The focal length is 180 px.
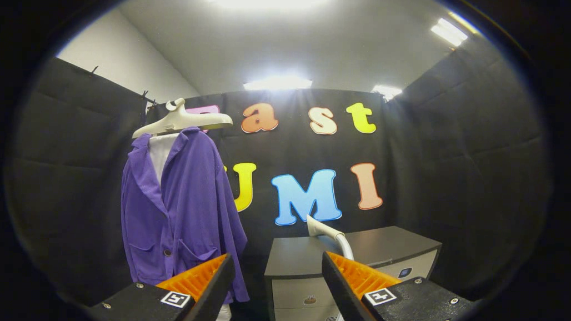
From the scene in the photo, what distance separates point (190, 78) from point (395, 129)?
3377mm

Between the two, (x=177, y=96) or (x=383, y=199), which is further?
(x=177, y=96)

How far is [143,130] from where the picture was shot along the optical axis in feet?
1.619

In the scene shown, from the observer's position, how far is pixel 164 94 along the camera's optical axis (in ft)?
6.720

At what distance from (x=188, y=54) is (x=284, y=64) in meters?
1.560

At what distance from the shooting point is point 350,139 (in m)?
1.057

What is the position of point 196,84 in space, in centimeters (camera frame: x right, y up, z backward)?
(-167.8, 175.8, -296.0)

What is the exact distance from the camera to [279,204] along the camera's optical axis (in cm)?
92.1

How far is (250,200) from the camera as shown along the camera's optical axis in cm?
92.1

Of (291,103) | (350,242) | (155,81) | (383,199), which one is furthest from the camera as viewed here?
(155,81)

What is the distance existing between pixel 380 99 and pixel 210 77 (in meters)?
2.910

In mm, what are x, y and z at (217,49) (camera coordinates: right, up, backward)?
(-975, 1957, -2114)

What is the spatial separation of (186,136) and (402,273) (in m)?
0.737

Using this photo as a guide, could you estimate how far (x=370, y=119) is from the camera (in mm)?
1111

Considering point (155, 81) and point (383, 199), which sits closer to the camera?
point (383, 199)

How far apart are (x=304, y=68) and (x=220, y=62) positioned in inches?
53.80

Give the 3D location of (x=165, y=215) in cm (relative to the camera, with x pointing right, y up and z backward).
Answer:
(-29.6, -15.0, -36.0)

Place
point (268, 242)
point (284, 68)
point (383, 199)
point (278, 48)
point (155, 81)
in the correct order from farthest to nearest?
point (284, 68)
point (278, 48)
point (155, 81)
point (383, 199)
point (268, 242)

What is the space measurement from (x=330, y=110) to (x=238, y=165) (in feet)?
2.329

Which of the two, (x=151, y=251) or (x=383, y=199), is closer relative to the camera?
(x=151, y=251)

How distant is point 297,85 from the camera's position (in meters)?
2.897

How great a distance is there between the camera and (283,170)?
987 millimetres

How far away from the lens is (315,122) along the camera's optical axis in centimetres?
109.8
